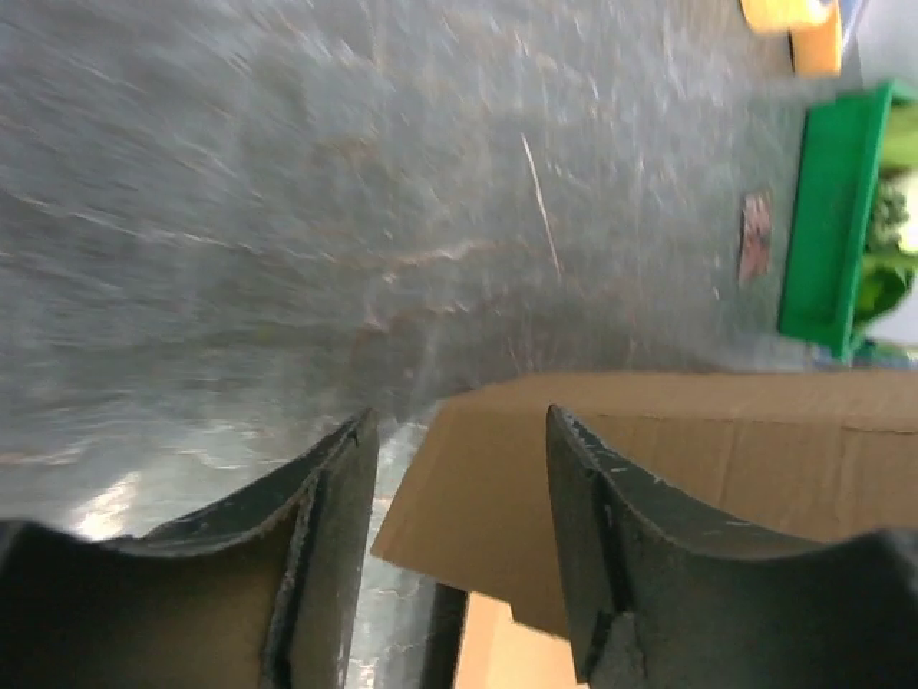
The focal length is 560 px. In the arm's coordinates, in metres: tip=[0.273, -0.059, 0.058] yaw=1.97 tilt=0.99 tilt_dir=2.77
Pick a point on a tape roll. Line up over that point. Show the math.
Tape roll: pixel (792, 20)
Where the gripper would land: (343, 382)
Error right in the picture ~ 0.330 m
Error up in the picture ~ 0.175 m
Picture right, in the arm's axes = (cos(yaw), sin(yaw)) = (cos(1.97), sin(1.97)) = (-0.389, 0.921)
Picture up, in the arm's axes = (-sin(yaw), cos(yaw)) = (-0.921, -0.389)
Move = error right * picture right + error up * picture up = 0.330 * (-0.389, 0.921) + 0.175 * (-0.921, -0.389) = (-0.290, 0.236) m
Target = tip + move = (0.273, -0.059) + (-0.290, 0.236) = (-0.017, 0.177) m
Distance to move = sqrt((-0.290)**2 + 0.236**2) = 0.374 m
Lined up before the move (within 0.02 m)? 0.374 >= 0.02, so no
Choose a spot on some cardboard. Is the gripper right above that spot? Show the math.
Cardboard: pixel (808, 455)
Where the gripper would land: (343, 382)
Error right in the picture ~ 0.042 m
Error up in the picture ~ -0.003 m
Picture right, in the arm's axes = (cos(yaw), sin(yaw)) = (cos(1.97), sin(1.97)) = (-0.389, 0.921)
Picture up, in the arm's axes = (-sin(yaw), cos(yaw)) = (-0.921, -0.389)
Move = error right * picture right + error up * picture up = 0.042 * (-0.389, 0.921) + (-0.003) * (-0.921, -0.389) = (-0.014, 0.040) m
Target = tip + move = (0.273, -0.059) + (-0.014, 0.040) = (0.259, -0.019) m
Distance to move = sqrt((-0.014)**2 + 0.040**2) = 0.042 m
Lined up (within 0.02 m)? 0.042 >= 0.02, so no
